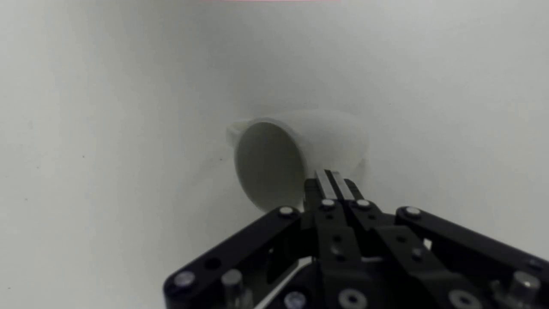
Give me the depth of the spot at pixel column 303, row 82. Reply in plain English.
That's 11.0 inches.

distance camera the spot at pixel column 453, row 14
Reply in plain English.
Its depth is about 10.7 inches.

Judge whether the spot at pixel column 47, row 258 lies more than 30 inches away from the camera.
No.

Tell me the distance from the camera to the spot at pixel column 364, row 116. Reply in plain English.
That's 11.6 inches.

Depth check: is the spot at pixel column 82, row 52 in front of the spot at pixel column 183, row 239 from the camera's point of view?
Yes.

How much distance separates the camera from the spot at pixel column 81, row 253? Reply in plain English.
Close to 12.7 inches.

